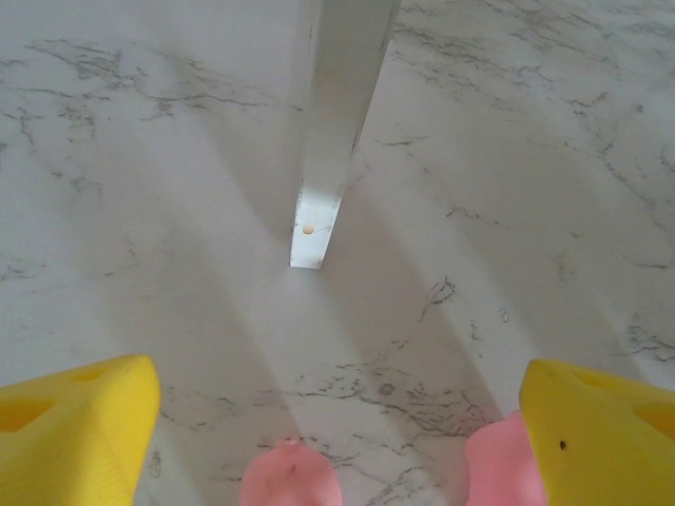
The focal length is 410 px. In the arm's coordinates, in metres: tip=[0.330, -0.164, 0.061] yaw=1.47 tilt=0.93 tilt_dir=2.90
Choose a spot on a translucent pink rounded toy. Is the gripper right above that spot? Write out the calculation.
Translucent pink rounded toy: pixel (291, 474)
Going straight down, the gripper lands at: (311, 395)
Offset right in the picture ≈ -0.008 m
Offset up in the picture ≈ -0.023 m
Picture right, in the arm's axes = (cos(yaw), sin(yaw)) = (cos(1.47), sin(1.47)) = (0.101, 0.995)
Picture up, in the arm's axes = (-sin(yaw), cos(yaw)) = (-0.995, 0.101)
Move = offset right · picture right + offset up · picture up = -0.008 · (0.101, 0.995) + (-0.023) · (-0.995, 0.101) = (0.022, -0.010) m
New position = tip + move = (0.330, -0.164) + (0.022, -0.010) = (0.352, -0.174) m
Length of the move = √(0.022² + (-0.010)²) = 0.024 m
Lined up (within 0.02 m)? 0.024 ≥ 0.02, so no
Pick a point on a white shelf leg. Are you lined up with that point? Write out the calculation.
White shelf leg: pixel (354, 26)
Going straight down, the gripper lands at: (311, 395)
Offset right in the picture ≈ -0.008 m, after correcting for the viewing angle (in raw pixels, the point is right of the landing spot)
Offset up in the picture ≈ 0.047 m
Picture right, in the arm's axes = (cos(yaw), sin(yaw)) = (cos(1.47), sin(1.47)) = (0.101, 0.995)
Picture up, in the arm's axes = (-sin(yaw), cos(yaw)) = (-0.995, 0.101)
Move = offset right · picture right + offset up · picture up = -0.008 · (0.101, 0.995) + 0.047 · (-0.995, 0.101) = (-0.048, -0.003) m
New position = tip + move = (0.330, -0.164) + (-0.048, -0.003) = (0.282, -0.167) m
Length of the move = √((-0.048)² + (-0.003)²) = 0.048 m
Lined up (within 0.02 m)? 0.048 ≥ 0.02, so no
